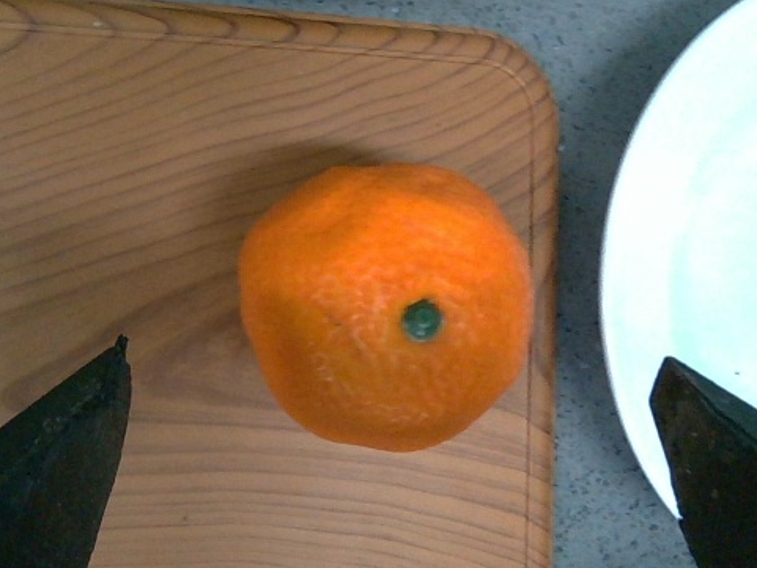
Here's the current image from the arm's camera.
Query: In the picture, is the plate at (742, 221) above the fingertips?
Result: Yes.
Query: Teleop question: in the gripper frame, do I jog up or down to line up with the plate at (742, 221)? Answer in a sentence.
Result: To aim directly at the plate at (742, 221), the end effector must shift, in its own frame, down.
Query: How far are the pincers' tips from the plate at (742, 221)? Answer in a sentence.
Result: The gap from the gripper tips to the plate at (742, 221) is around 20.1 cm.
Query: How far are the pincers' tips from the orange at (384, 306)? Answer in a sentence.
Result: The gap from the gripper tips to the orange at (384, 306) is around 2.9 cm.
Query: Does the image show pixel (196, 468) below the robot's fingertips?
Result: Yes.
